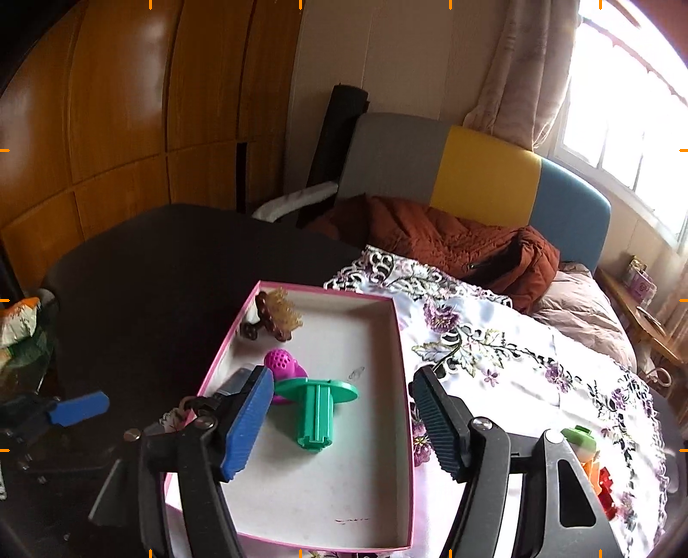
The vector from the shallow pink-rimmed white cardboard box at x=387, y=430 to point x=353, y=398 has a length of 46 millimetres.
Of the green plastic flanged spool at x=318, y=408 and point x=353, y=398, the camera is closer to the green plastic flanged spool at x=318, y=408.
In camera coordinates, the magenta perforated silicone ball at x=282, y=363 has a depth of 233 millimetres.
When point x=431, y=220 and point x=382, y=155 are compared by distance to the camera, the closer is point x=431, y=220.
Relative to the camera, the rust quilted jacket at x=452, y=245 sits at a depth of 701 millimetres.
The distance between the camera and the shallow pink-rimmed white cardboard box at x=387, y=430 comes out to 231 millimetres.
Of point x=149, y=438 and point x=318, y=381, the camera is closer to point x=149, y=438.
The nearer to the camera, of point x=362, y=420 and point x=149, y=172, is point x=362, y=420.
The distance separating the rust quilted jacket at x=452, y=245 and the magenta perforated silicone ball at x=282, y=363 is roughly 635 millimetres.
